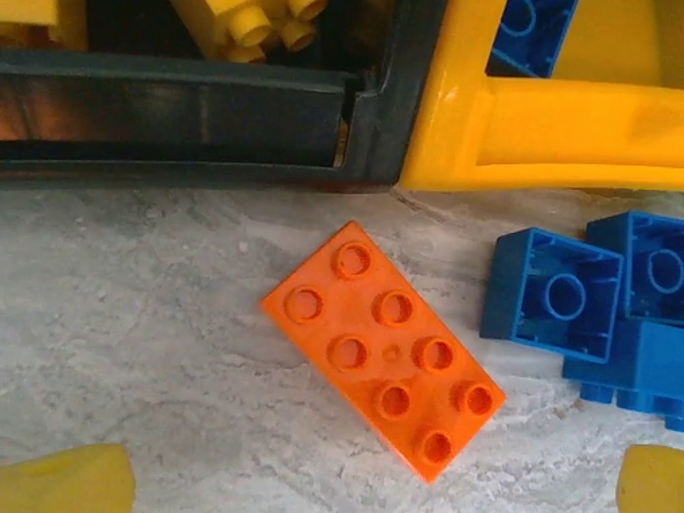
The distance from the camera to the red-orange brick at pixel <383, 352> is 13.1 centimetres.
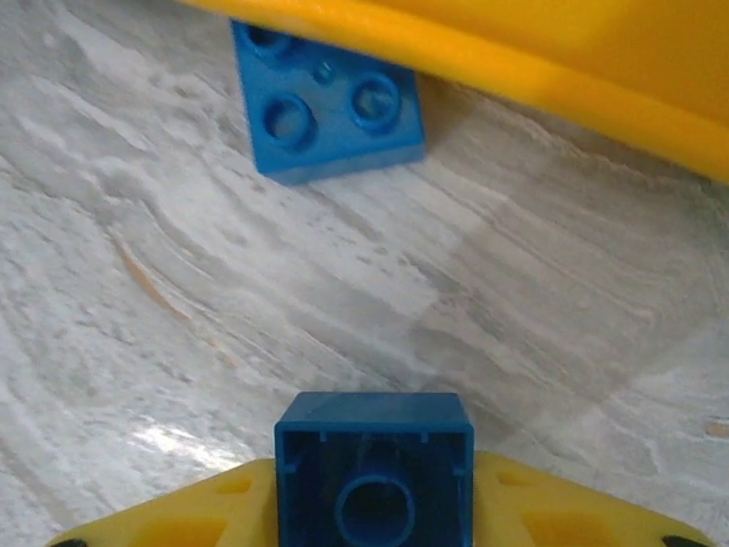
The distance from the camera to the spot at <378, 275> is 11.3 centimetres.
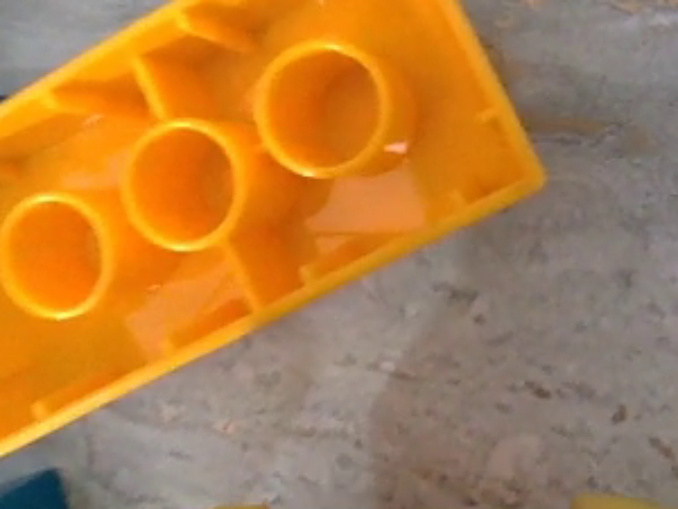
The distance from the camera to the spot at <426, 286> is 10.4 centimetres.
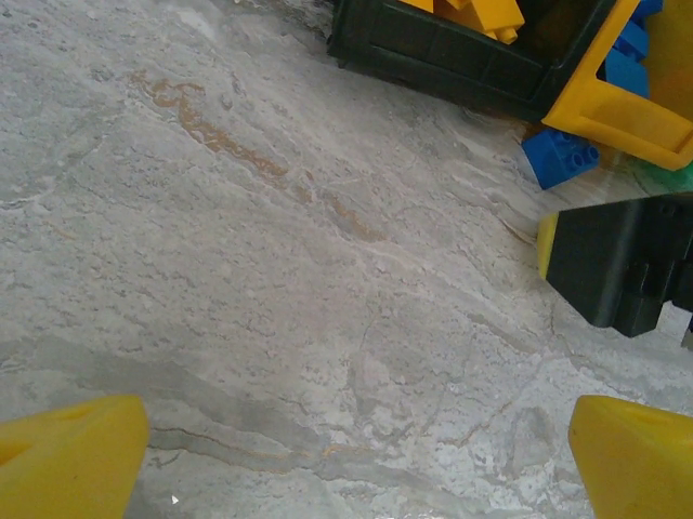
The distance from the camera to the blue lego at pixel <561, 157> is 23.8 centimetres.
